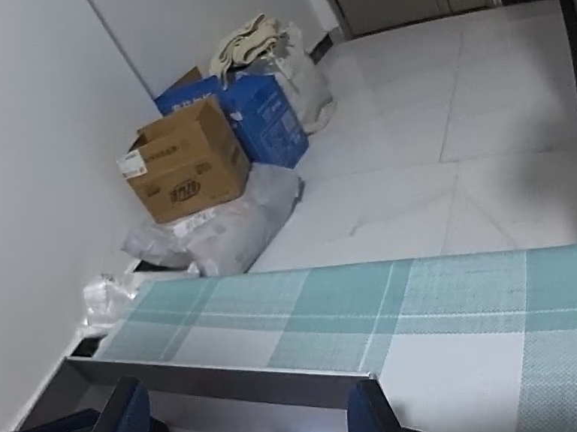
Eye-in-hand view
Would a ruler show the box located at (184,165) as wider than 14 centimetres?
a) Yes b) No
a) Yes
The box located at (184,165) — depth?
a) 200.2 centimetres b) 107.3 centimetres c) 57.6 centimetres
b) 107.3 centimetres
